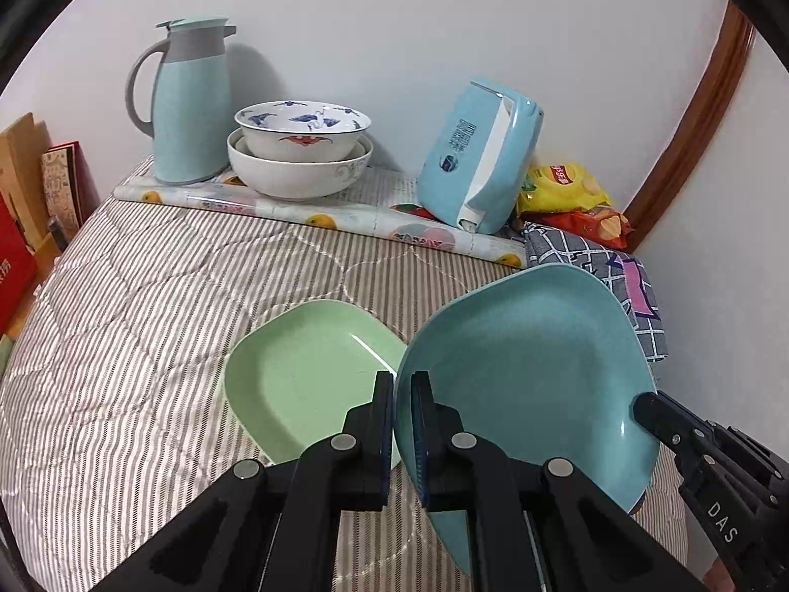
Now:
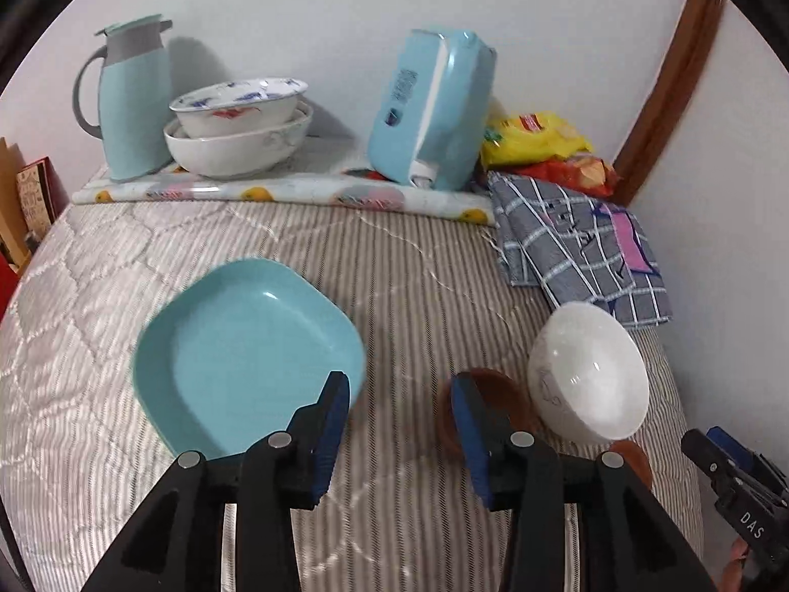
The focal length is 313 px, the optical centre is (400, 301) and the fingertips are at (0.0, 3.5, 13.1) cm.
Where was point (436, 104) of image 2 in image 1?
[498, 161]
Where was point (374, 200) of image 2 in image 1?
[429, 240]
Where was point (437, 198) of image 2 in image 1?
[481, 242]
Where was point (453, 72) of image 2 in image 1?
[514, 135]
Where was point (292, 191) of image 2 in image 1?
[354, 222]
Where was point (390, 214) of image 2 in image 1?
[440, 253]
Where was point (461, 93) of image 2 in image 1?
[520, 155]
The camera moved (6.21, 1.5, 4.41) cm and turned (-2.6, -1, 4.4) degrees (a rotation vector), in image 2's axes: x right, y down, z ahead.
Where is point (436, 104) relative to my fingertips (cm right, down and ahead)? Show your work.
Match in image 1: (498, 161)
Lens distortion: too large to triangulate
Estimated depth ≈ 24.2 cm
Right of the camera ≈ 3.3 cm
Down from the camera ≈ -17.9 cm
Offset = (right, down, depth) - fingertips = (3.3, -17.9, 24.2) - (0.0, 3.5, 13.1) = (3.3, -21.4, 11.1) cm
Would the fingertips close on that exact spot? no
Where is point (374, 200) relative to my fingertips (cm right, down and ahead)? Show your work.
Match in image 1: (429, 240)
Lens distortion: small
With the camera's turn undone = (429, 240) rotated by (2.6, 1, -4.4) degrees = (429, 223)
Disparity in x = 429 - 374 = 55 px
Pixels from centre = 429 - 400 = 29 px
Depth = (focal length · move right - pixels from centre · move ahead) / disparity = (313 · 6.21 - 29 · 4.41) / 55 = (1943.73 - 127.89) / 55 = 1815.84 / 55 = 33.0 cm
Right of the camera ≈ -2.8 cm
Down from the camera ≈ -11.1 cm
Offset = (right, down, depth) - fingertips = (-2.8, -11.1, 33.0) - (0.0, 3.5, 13.1) = (-2.8, -14.6, 19.9) cm
Would the fingertips close on that exact spot? no
